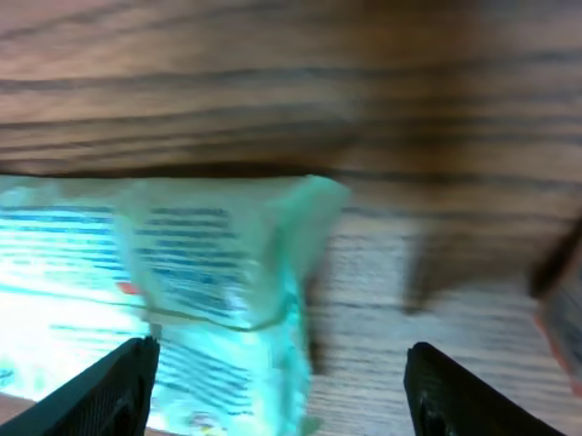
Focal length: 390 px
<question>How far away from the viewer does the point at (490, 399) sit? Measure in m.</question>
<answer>0.065 m.</answer>
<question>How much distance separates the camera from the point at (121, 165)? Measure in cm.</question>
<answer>10.3 cm.</answer>
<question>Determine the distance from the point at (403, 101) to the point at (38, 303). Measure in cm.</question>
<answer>11.0 cm.</answer>
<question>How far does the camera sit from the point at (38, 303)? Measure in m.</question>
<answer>0.109 m.</answer>
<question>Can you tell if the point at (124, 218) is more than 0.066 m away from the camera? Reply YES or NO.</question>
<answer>YES.</answer>
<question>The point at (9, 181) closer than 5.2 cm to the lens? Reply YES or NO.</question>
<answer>NO.</answer>
